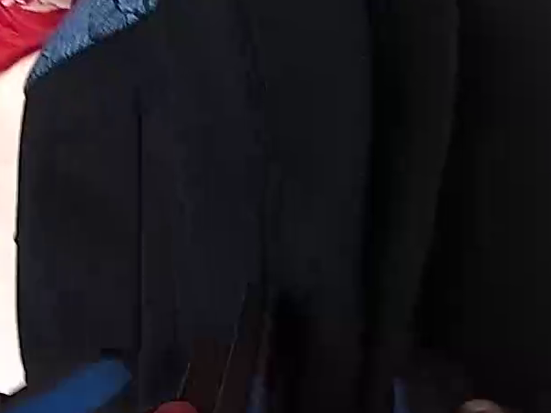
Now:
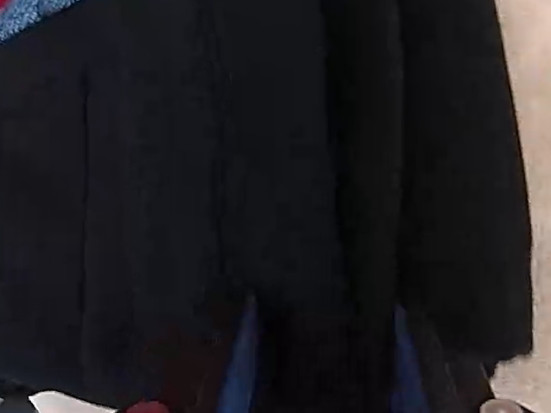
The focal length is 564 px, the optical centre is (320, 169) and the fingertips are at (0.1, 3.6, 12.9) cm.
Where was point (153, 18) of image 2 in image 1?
[200, 41]
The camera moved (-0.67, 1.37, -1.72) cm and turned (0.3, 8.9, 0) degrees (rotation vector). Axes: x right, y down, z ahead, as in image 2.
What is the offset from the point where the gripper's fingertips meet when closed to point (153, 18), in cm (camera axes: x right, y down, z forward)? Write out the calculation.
In image 1: (200, 41)
Lens distortion: too large to triangulate
Depth ≈ 17.5 cm
Right of the camera ≈ -5.5 cm
Down from the camera ≈ -5.0 cm
From the fingertips = (right, down, depth) - fingertips = (-5.5, -5.0, 17.5) - (0.1, 3.6, 12.9) = (-5.6, -8.6, 4.6) cm
Would the fingertips close on that exact spot? no
